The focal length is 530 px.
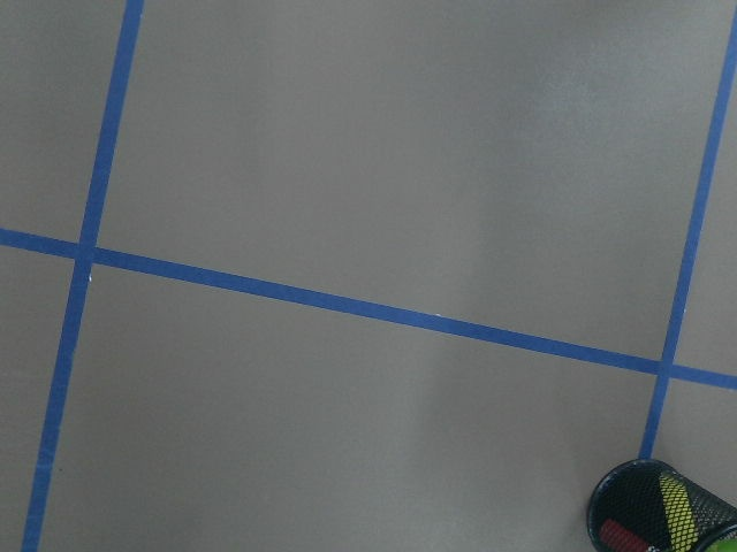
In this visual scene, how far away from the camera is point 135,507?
344 millimetres

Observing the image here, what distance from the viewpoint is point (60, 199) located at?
1.071 ft

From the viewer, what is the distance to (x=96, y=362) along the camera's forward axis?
0.335 metres

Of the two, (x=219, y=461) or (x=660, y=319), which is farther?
(x=660, y=319)

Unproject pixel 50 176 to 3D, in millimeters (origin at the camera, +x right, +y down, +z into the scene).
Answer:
(-194, -62, 325)

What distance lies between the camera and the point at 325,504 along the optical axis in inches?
14.16

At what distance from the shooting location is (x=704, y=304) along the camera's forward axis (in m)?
0.385

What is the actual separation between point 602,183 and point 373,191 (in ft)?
0.525

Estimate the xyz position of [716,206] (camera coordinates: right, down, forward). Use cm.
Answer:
(25.0, -5.2, 38.2)

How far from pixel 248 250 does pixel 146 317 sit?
76 mm

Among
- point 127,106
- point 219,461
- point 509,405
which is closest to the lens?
point 127,106

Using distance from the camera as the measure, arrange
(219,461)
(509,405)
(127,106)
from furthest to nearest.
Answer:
(509,405), (219,461), (127,106)

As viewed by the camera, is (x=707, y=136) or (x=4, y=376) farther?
(x=707, y=136)

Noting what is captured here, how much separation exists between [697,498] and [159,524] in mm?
351

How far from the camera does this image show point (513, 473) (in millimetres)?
375

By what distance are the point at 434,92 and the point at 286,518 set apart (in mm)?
299

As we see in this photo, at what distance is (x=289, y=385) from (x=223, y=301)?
70 millimetres

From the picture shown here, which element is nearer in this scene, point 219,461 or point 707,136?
point 219,461

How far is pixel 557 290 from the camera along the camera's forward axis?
37.1cm

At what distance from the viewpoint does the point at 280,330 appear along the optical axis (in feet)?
1.143

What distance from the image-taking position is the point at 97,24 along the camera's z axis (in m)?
0.322

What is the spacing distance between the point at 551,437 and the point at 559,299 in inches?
3.86

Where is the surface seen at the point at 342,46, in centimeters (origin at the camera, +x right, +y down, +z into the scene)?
(-1.7, -14.8, 34.1)
